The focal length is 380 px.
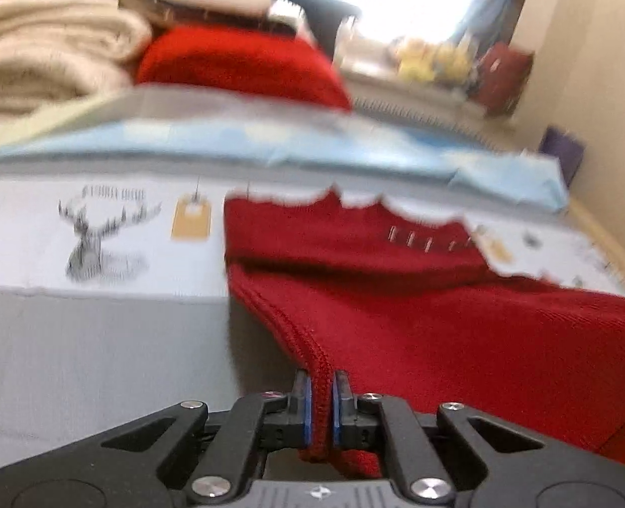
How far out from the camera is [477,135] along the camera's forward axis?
5.073ft

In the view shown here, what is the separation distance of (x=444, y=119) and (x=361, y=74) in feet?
1.42

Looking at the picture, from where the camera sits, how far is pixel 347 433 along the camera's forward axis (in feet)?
0.31

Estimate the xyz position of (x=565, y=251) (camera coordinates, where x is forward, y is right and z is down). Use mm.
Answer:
(834, 671, -23)

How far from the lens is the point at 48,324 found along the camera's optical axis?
34.5 centimetres

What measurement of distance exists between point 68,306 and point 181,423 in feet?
1.27

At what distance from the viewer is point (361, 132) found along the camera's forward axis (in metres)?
0.97

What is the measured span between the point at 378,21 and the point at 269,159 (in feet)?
5.83

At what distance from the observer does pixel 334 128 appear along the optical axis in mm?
942

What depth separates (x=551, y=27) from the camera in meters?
1.22

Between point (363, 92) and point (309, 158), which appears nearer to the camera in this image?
point (309, 158)

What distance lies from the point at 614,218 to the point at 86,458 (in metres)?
1.72

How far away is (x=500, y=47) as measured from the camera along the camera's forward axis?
1.46 metres

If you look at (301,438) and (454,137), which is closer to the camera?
(301,438)

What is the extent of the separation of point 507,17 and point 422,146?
136.5 centimetres

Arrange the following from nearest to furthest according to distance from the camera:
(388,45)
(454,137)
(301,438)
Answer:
(301,438) → (454,137) → (388,45)

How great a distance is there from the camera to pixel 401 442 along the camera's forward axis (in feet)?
0.24

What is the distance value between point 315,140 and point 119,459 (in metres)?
0.90

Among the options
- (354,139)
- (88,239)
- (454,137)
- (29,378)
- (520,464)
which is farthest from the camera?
(454,137)

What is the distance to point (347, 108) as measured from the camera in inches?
37.65

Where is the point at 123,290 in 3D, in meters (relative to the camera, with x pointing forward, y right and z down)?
(0.417, -0.232, 0.040)

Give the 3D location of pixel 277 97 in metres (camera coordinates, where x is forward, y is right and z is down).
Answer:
(0.876, -0.088, -0.390)

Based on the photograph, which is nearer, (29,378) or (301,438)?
(301,438)
